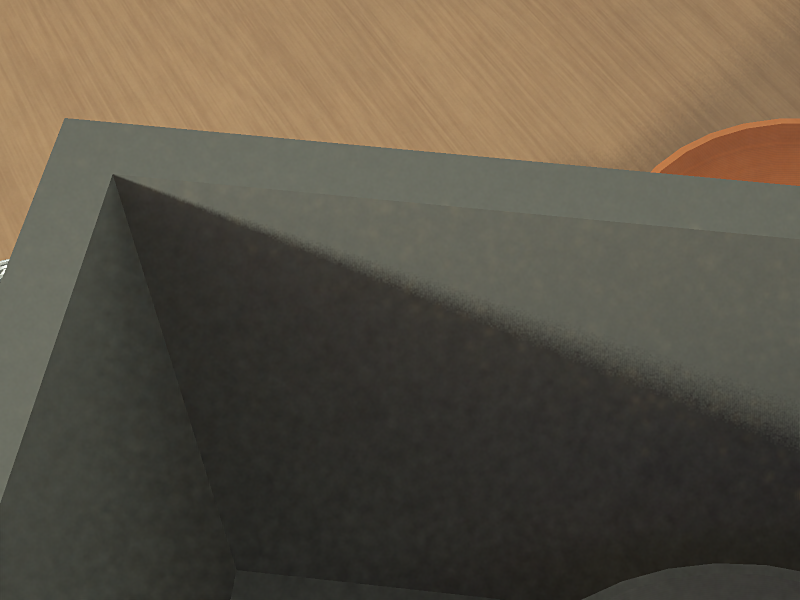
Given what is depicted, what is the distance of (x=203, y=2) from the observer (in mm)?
555

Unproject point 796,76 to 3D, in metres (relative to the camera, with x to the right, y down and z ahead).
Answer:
(0.201, -0.113, 0.533)

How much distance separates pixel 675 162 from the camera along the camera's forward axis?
17.35 inches

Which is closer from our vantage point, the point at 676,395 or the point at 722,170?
the point at 676,395

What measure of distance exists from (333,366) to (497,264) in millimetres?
59

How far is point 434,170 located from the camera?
203 mm

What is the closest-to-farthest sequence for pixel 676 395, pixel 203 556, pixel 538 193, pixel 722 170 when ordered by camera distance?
pixel 538 193, pixel 676 395, pixel 203 556, pixel 722 170

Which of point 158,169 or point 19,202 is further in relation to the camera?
point 19,202

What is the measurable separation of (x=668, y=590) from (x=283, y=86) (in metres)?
0.33

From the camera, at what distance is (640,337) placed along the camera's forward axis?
0.747 feet

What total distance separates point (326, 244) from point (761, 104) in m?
0.38

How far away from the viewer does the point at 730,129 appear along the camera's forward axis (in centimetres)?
45.0

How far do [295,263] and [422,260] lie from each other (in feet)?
0.09

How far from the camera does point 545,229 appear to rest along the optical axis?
0.658ft

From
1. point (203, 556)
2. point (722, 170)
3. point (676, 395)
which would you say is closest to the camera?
point (676, 395)

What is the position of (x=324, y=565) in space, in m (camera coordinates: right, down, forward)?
(-0.026, 0.092, 0.367)

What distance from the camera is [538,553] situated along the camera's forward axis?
33.7 cm

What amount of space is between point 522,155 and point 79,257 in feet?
1.10

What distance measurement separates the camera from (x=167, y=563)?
0.28m

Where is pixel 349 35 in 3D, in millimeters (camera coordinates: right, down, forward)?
(-26, -136, 543)

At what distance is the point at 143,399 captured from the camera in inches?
9.34

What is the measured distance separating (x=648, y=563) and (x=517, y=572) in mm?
44
